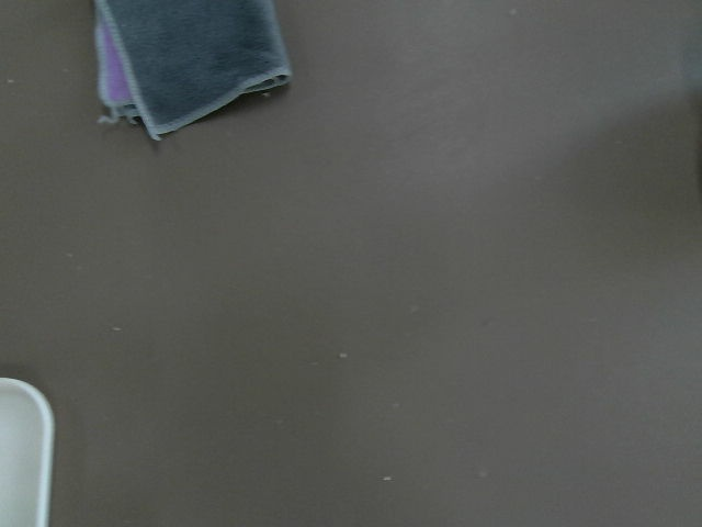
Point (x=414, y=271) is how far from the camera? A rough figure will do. 336 millimetres.
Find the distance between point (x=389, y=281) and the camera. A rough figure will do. 336 millimetres.
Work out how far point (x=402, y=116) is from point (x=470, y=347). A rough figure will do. 162 millimetres.
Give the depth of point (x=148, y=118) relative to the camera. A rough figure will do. 345 millimetres.
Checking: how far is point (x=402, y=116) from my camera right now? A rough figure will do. 350 millimetres.
